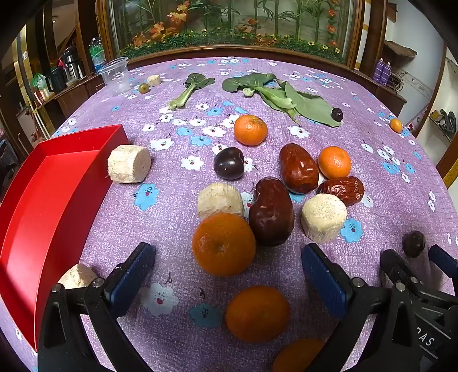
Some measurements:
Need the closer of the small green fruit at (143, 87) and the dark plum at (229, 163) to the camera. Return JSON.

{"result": "dark plum"}

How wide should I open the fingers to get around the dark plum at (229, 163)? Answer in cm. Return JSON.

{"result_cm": 2.4}

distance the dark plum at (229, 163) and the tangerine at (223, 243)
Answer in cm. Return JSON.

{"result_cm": 6.9}

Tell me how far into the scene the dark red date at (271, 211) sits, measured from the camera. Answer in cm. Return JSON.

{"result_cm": 9.9}

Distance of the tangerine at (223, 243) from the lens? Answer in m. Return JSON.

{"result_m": 0.085}

